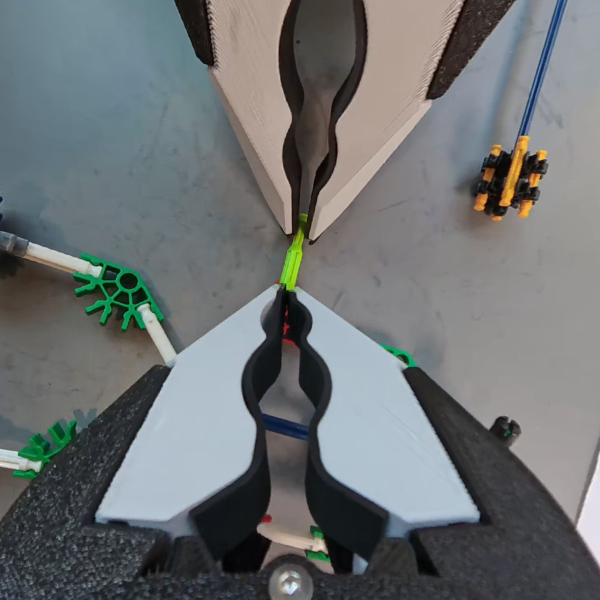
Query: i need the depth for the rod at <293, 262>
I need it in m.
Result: It's 0.160 m away.
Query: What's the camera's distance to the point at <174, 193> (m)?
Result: That's 0.162 m.
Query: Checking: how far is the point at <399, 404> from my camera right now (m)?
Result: That's 0.085 m.
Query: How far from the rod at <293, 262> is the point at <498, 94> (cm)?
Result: Straight line: 11.1 cm.
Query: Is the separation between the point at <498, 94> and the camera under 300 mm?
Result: yes
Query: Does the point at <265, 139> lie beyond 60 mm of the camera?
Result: yes
